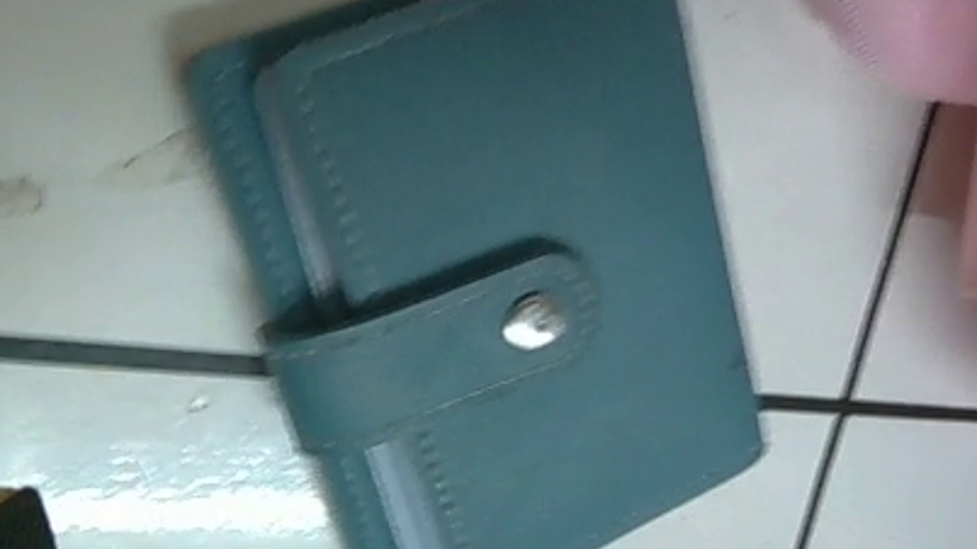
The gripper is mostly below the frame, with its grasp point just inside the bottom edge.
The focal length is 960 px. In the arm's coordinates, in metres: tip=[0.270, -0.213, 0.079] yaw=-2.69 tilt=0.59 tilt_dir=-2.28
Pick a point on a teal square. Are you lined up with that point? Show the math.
Teal square: pixel (484, 261)
Where the gripper would land: (314, 350)
Gap right in the picture ≈ 0.027 m
Gap up in the picture ≈ 0.010 m
Picture right, in the arm's axes = (cos(yaw), sin(yaw)) = (cos(-2.69), sin(-2.69)) = (-0.900, -0.436)
Picture up, in the arm's axes = (-sin(yaw), cos(yaw)) = (0.436, -0.900)
Move = gap right × picture right + gap up × picture up = 0.027 × (-0.900, -0.436) + 0.010 × (0.436, -0.900) = (-0.020, -0.021) m
Goal = tip + move = (0.270, -0.213) + (-0.020, -0.021) = (0.250, -0.234) m
Length of the move = √((-0.020)² + (-0.021)²) = 0.029 m
Lined up (within 0.02 m)? 0.029 ≥ 0.02, so no
